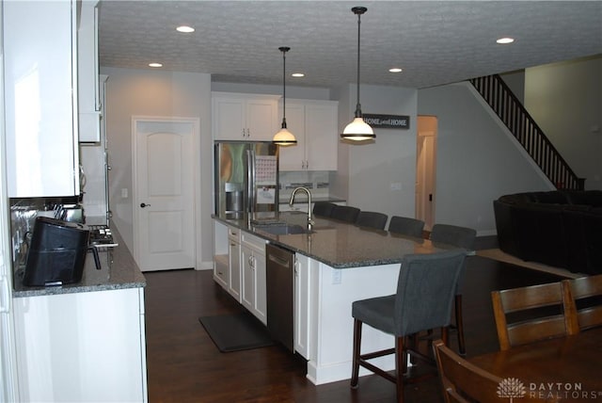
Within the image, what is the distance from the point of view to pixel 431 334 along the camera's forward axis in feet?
13.8

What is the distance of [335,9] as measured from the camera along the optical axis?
396 cm

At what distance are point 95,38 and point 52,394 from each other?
203cm

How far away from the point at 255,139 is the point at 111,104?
77.7 inches

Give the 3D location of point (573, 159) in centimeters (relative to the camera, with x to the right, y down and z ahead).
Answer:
(583, -90, 1091)

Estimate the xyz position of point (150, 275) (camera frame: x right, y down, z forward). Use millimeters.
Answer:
(-1978, 967, 6668)

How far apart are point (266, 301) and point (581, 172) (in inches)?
357

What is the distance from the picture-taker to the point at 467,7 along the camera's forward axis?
3910 mm

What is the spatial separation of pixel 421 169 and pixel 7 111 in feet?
28.7

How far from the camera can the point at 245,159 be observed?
7023mm

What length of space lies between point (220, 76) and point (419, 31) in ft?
11.3

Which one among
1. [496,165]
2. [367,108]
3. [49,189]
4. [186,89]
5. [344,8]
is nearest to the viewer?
[49,189]

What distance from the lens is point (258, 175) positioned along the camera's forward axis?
23.4 feet

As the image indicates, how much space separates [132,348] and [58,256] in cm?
62

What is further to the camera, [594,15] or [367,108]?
[367,108]

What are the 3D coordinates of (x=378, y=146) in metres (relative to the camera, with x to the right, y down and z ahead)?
(1.24, -0.88, 8.16)

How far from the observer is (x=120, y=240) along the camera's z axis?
4176 millimetres

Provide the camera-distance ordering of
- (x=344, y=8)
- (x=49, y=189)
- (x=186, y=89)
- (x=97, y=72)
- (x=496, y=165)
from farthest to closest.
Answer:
(x=496, y=165), (x=186, y=89), (x=344, y=8), (x=97, y=72), (x=49, y=189)

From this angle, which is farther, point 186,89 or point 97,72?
point 186,89

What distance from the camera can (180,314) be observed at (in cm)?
498

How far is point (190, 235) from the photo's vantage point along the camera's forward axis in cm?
708

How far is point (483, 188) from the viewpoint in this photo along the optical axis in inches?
391

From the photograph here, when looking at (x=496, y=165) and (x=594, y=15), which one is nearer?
(x=594, y=15)
